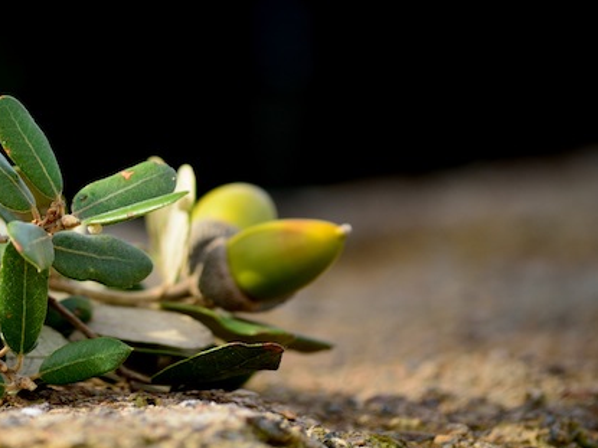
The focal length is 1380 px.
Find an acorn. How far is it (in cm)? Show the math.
Position in the image: (257, 249)
Edges: (192, 242), (337, 257)
Size in the image = sqrt((337 - 192)^2 + (257 - 242)^2) = 146 px
Real size ≈ 2.4 cm
Distance = focal length * real size / size in the image = 1380 * 2.4 / 146 = 22.7 cm
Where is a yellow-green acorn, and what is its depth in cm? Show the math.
Position in the image: (283, 257)
Edges: (232, 275), (349, 231)
Size in the image = sqrt((349 - 232)^2 + (275 - 231)^2) = 125 px
Real size ≈ 2.0 cm
Distance = focal length * real size / size in the image = 1380 * 2.0 / 125 = 22.1 cm
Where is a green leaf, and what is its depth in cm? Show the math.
Position in the image: (247, 329)
Edges: (162, 306), (330, 347)
Size in the image = sqrt((330 - 162)^2 + (347 - 306)^2) = 173 px
Real size ≈ 2.8 cm
Distance = focal length * real size / size in the image = 1380 * 2.8 / 173 = 22.3 cm
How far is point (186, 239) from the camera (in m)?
0.231
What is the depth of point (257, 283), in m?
0.223
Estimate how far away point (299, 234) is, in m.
0.221
